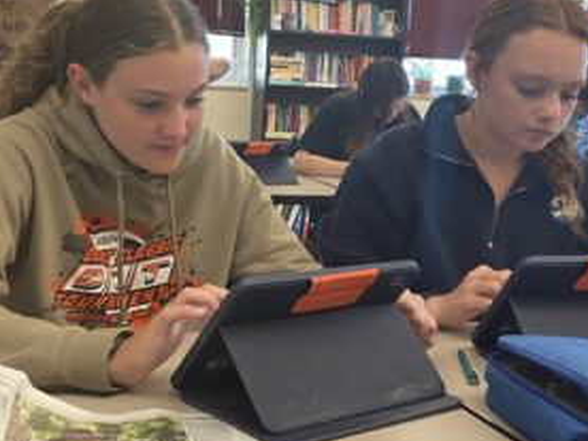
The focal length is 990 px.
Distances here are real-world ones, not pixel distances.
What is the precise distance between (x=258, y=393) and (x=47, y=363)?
26cm

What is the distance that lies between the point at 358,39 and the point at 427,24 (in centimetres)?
68

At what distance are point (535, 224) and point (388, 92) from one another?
2585 millimetres

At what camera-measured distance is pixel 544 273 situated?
4.12 ft

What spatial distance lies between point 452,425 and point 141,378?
13.7 inches

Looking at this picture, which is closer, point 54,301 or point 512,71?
point 54,301

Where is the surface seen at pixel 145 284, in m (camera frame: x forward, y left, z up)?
(1.47, 0.22, -0.09)

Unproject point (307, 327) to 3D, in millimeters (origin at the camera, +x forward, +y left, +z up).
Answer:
(1088, -15, -116)

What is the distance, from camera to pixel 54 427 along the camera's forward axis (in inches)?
38.6

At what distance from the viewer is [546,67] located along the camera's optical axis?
1669 millimetres

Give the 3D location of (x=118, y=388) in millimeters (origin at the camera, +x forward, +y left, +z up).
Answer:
(1126, 200, -191)

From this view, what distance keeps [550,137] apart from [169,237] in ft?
2.28

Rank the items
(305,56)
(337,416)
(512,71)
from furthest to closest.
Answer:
(305,56), (512,71), (337,416)

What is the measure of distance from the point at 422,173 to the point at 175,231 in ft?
1.60

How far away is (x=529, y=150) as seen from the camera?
68.4 inches

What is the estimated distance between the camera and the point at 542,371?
1060mm

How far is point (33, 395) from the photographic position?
1.06m

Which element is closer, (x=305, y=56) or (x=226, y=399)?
(x=226, y=399)

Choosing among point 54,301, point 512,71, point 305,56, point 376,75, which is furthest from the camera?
point 305,56

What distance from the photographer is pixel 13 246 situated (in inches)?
50.9

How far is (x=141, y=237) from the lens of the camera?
1.48 meters

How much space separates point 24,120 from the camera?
1.41 metres

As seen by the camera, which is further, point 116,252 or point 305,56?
point 305,56
